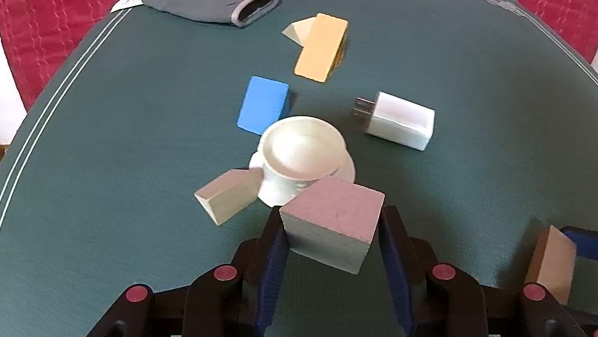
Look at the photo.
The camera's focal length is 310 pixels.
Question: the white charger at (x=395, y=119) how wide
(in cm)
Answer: Best guess: 3.1 centimeters.

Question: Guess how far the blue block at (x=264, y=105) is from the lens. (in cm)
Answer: Looks like 21.0 centimeters.

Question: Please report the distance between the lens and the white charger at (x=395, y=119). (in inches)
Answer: Roughly 8.0 inches.

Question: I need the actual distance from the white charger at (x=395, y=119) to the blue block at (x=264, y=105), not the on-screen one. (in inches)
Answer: Somewhere around 3.5 inches.

